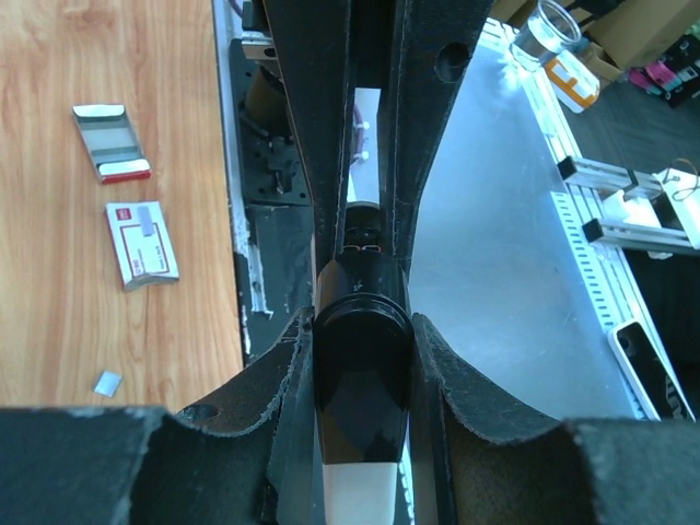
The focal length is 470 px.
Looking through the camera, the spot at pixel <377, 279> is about five inches away.
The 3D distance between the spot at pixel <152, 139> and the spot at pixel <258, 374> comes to fifteen inches.
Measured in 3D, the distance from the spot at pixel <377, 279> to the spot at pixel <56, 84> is sixteen inches.
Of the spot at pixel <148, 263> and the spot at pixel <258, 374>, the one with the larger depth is the spot at pixel <148, 263>.
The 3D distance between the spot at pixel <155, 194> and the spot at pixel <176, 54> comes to seven inches.
